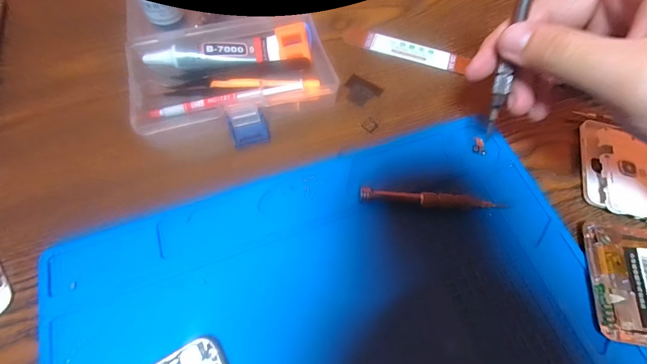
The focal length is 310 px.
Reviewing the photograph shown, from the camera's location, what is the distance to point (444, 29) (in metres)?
0.282

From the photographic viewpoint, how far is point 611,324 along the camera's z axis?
177mm

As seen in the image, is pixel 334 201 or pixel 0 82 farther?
pixel 0 82

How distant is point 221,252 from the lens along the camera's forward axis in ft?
0.637

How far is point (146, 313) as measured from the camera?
0.184 metres

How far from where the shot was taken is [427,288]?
19.6 cm

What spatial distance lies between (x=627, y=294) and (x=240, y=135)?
0.869ft

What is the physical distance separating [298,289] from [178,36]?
0.214 metres

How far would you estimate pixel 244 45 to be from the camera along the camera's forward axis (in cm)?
24.9

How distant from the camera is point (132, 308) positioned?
0.186 metres

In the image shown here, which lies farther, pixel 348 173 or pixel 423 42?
pixel 423 42

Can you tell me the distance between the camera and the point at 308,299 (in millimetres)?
191

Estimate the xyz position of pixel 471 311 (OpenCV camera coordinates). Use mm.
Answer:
(92, 81, 190)

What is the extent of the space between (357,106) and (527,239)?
5.99 inches

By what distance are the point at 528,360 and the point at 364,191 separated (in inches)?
5.39

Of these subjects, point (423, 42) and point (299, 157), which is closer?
point (299, 157)

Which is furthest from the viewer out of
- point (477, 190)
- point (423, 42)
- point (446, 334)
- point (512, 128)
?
point (423, 42)

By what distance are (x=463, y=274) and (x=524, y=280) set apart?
3.6 cm

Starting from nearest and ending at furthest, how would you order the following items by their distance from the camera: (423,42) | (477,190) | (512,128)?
(477,190) < (512,128) < (423,42)

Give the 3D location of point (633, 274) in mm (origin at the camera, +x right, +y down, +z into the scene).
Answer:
(193, 58, 190)

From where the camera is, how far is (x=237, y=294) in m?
0.185

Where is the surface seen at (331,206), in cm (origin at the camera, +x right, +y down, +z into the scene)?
(0.6, 1.7, 20.8)

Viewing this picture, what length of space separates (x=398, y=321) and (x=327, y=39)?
0.232m
